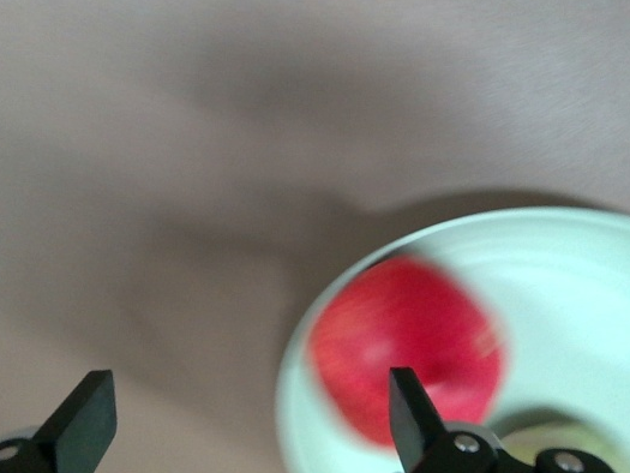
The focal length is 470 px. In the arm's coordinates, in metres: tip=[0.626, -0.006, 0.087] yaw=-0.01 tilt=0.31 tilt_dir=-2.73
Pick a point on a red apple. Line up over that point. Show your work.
Red apple: pixel (401, 316)
Spot straight below the gripper: (307, 282)
Offset right in the picture ≈ 0.049 m
Offset up in the picture ≈ 0.004 m
Picture right, in the arm's axes = (cos(yaw), sin(yaw)) = (cos(-0.01), sin(-0.01)) = (1.000, -0.010)
Picture up, in the arm's axes = (-sin(yaw), cos(yaw)) = (0.010, 1.000)
Move = offset right * picture right + offset up * picture up = 0.049 * (1.000, -0.010) + 0.004 * (0.010, 1.000) = (0.049, 0.004) m
Goal = tip + move = (0.626, -0.006) + (0.049, 0.004) = (0.675, -0.002) m
Length of the move = sqrt(0.049^2 + 0.004^2) = 0.049 m
Lined up to begin with (within 0.02 m)? 0.049 >= 0.02, so no
